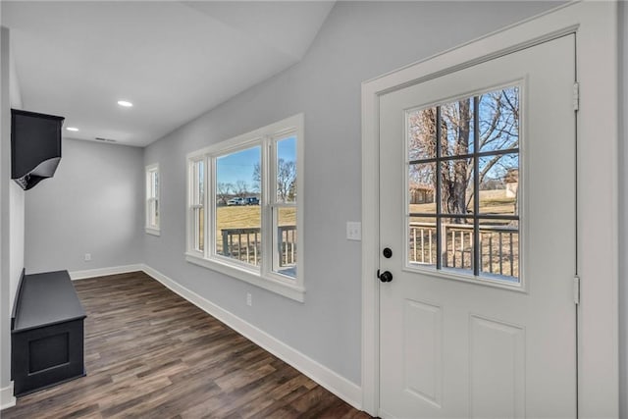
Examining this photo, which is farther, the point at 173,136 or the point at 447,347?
the point at 173,136

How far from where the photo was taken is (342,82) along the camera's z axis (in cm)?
204

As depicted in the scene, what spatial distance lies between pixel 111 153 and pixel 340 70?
5.37 meters

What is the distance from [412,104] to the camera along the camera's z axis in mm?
1682

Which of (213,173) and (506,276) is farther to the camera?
(213,173)

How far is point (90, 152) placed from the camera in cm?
545

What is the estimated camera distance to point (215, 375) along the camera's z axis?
233 cm

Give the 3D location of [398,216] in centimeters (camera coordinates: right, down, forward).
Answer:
(49, 4, 175)

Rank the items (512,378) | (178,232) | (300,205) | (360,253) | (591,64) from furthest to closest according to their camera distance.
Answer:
(178,232) > (300,205) > (360,253) > (512,378) > (591,64)

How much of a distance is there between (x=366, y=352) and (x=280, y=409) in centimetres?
67

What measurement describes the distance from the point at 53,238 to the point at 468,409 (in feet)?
20.9

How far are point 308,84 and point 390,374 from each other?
206 centimetres

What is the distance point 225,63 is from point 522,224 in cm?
235

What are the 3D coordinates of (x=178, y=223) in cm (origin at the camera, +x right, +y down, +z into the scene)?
(-203, 20, 450)

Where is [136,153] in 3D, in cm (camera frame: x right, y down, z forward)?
(-349, -110, 595)

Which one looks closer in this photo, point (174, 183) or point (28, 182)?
point (28, 182)

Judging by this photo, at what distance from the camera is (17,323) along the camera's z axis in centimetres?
213

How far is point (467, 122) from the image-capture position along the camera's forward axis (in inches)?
59.1

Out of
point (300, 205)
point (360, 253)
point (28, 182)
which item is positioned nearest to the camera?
point (360, 253)

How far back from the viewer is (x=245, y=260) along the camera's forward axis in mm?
3361

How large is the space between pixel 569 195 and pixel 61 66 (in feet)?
11.4

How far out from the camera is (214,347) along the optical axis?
278 cm

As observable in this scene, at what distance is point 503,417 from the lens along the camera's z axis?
1.39 meters
